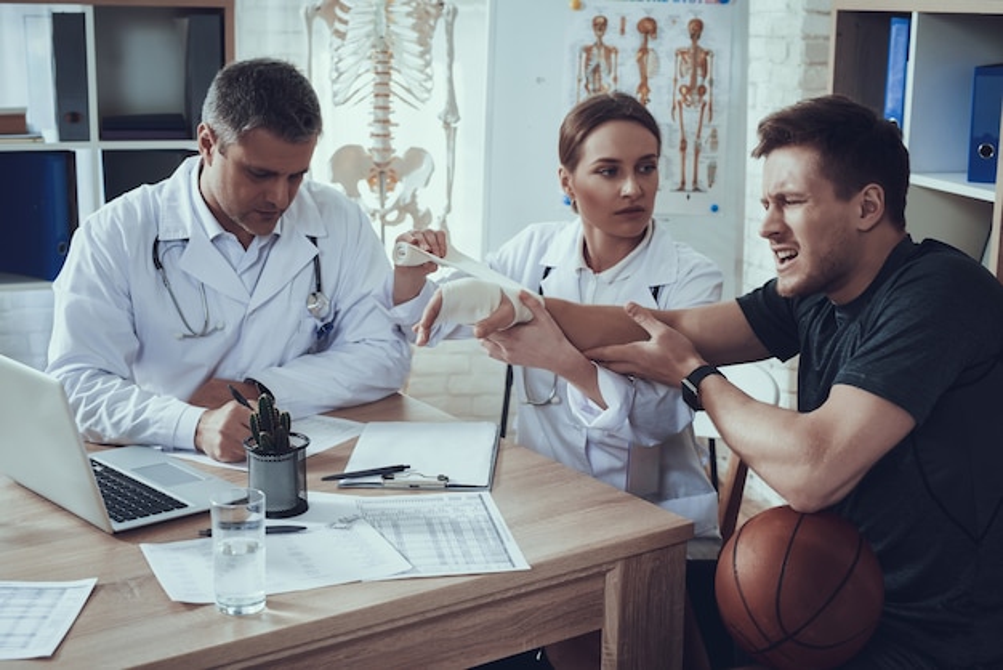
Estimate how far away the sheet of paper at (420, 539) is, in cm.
184.1
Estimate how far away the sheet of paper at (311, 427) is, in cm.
230.3
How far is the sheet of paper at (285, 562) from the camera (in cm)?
171.7
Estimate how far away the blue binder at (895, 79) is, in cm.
293.4
